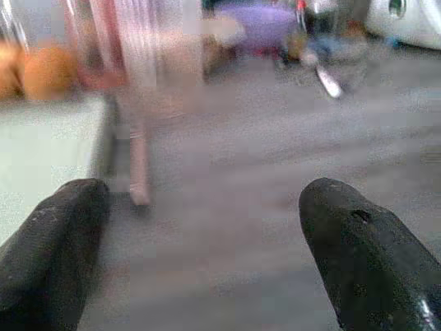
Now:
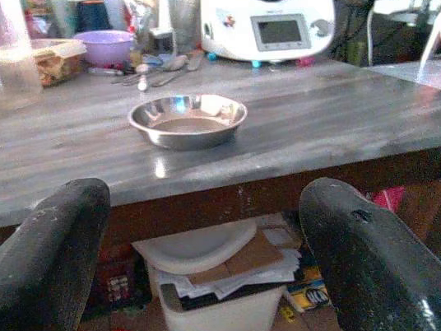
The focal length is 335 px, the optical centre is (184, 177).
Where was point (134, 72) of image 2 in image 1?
[301, 65]
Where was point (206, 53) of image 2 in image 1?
[378, 36]
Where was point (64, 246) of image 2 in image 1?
on the gripper
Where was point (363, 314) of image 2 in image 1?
on the gripper
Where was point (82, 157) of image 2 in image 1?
hidden
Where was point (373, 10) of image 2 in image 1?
out of view
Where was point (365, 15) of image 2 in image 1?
out of view
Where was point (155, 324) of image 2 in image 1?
out of view
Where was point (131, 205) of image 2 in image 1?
out of view
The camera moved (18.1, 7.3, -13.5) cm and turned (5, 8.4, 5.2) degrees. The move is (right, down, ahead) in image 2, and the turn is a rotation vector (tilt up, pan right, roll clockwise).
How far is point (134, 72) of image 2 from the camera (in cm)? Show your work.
In image 1: (301, 65)
Lens distortion: small
Corrected for the turn = (301, 65) rotated by (-5, -8.4, -5.2) degrees = (238, 93)
Parallax in x = 238 - 134 = 104 px
Pixels from centre = 238 - 184 = 54 px
Depth = (focal length * move right - pixels from centre * move ahead) / parallax = (335 * 18.1 - 54 * (-13.5)) / 104 = (6063.5 - (-729)) / 104 = 6792.5 / 104 = 65.3 cm
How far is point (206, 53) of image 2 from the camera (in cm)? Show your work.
In image 1: (378, 36)
Lens distortion: small
Corrected for the turn = (378, 36) rotated by (-5, -8.4, -5.2) degrees = (302, 64)
Parallax in x = 302 - 206 = 96 px
Pixels from centre = 302 - 184 = 118 px
Depth = (focal length * move right - pixels from centre * move ahead) / parallax = (335 * 18.1 - 118 * (-13.5)) / 96 = (6063.5 - (-1593)) / 96 = 7656.5 / 96 = 79.8 cm
